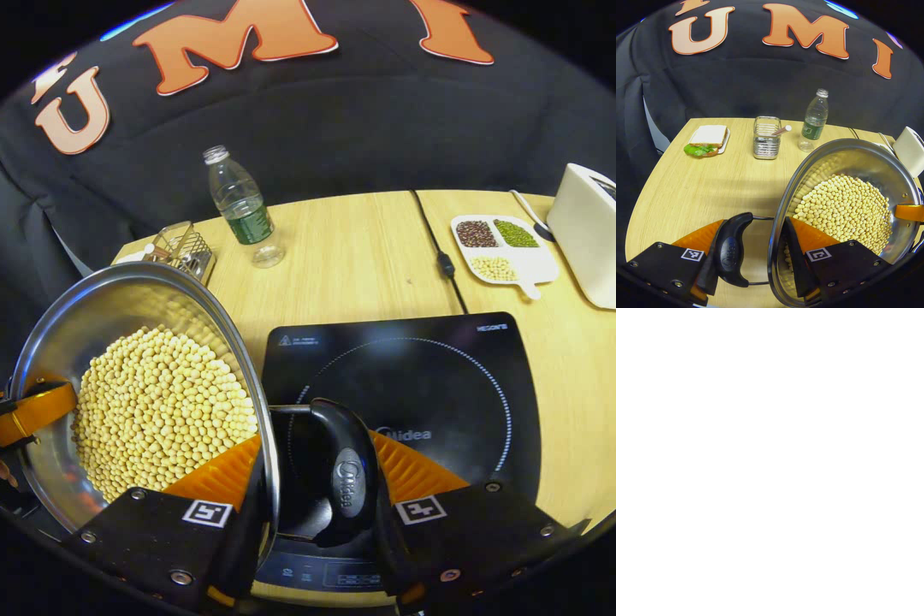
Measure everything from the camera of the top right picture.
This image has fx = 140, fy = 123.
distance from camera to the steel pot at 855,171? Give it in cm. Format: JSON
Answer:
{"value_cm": 20.6}
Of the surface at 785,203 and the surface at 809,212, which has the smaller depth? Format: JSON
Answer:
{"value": "surface at 785,203"}
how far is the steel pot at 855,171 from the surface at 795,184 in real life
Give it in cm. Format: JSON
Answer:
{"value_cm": 14.9}
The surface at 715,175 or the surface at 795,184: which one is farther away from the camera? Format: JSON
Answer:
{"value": "surface at 715,175"}
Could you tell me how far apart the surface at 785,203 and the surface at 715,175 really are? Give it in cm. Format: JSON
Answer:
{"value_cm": 30.8}
